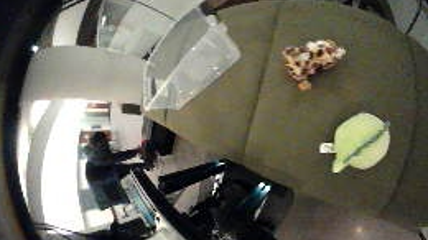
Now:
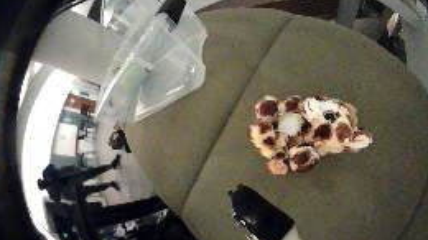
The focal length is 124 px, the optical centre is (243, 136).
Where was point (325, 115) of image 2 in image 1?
[318, 46]
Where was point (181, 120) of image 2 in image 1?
[229, 86]
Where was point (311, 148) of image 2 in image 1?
[318, 61]
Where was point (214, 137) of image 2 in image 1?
[258, 86]
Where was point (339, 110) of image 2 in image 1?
[325, 42]
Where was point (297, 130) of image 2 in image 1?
[308, 57]
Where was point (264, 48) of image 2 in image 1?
[272, 27]
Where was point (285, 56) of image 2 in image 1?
[287, 28]
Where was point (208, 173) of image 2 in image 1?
[260, 111]
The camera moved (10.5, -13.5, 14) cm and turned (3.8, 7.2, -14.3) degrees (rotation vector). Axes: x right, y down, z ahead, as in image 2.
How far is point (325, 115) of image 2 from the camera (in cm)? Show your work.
Match in image 1: (318, 46)
Lens distortion: too large to triangulate
Depth ~ 13.7 cm
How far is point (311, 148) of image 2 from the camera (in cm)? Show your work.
Match in image 1: (318, 61)
Lens distortion: too large to triangulate
Depth ~ 13.6 cm
